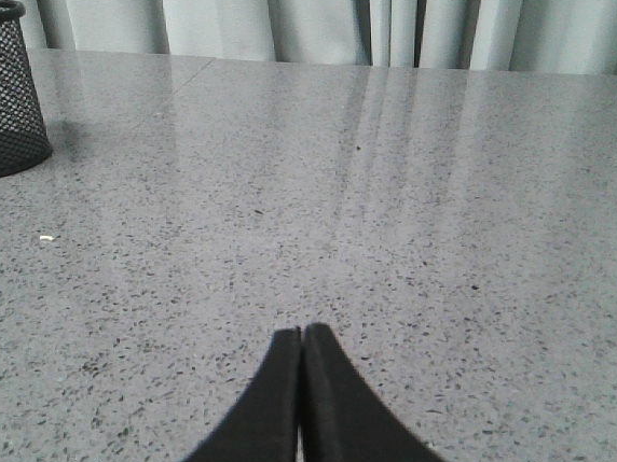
Looking at this photo, what's the depth of pixel column 509, row 254? Roughly is fine.
Answer: The camera is 0.27 m from pixel column 509, row 254.
Looking at this photo, what's the depth of pixel column 545, row 9? Roughly is fine.
Answer: The camera is 0.58 m from pixel column 545, row 9.
Looking at this photo, what's the depth of pixel column 62, row 441? Roughly is fine.
Answer: The camera is 0.17 m from pixel column 62, row 441.
Looking at this photo, what's the depth of pixel column 225, row 222? Roughly is fine.
Answer: The camera is 0.30 m from pixel column 225, row 222.
Looking at this photo, what's the depth of pixel column 549, row 197? Roughly is fine.
Answer: The camera is 0.33 m from pixel column 549, row 197.
Looking at this photo, what's the depth of pixel column 523, row 79? Roughly is fine.
Answer: The camera is 0.56 m from pixel column 523, row 79.
Please tell me the depth of pixel column 251, row 322 as seen from the camera. Roughly is fine.
Answer: Depth: 0.23 m.
What's the as-the-crow-flies distance from pixel column 523, row 79 to pixel column 62, row 441? Roughly is fine.
Answer: 0.55 m
